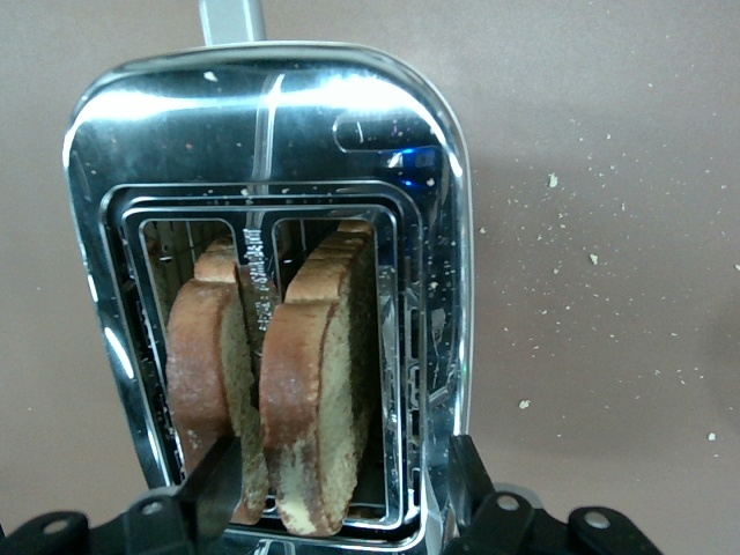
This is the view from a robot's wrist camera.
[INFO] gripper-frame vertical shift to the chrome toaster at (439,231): Up: 0.080 m.
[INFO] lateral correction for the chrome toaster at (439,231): Right: 0.032 m.
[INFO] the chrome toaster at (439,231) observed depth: 0.148 m.
